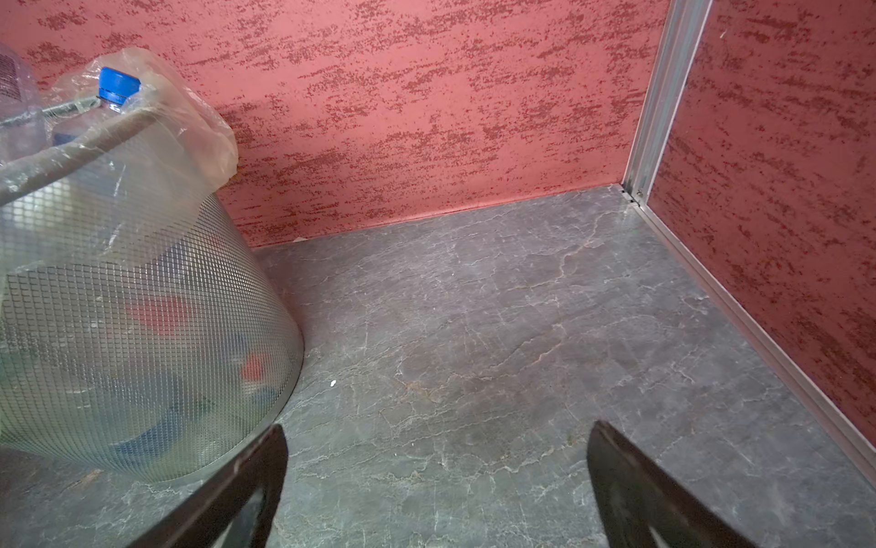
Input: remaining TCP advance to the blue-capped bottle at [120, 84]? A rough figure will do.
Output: 21 centimetres.
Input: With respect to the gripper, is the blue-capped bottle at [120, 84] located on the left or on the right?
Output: Left for the blue-capped bottle at [120, 84].
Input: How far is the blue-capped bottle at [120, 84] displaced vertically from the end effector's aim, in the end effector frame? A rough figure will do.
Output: 10 centimetres up.
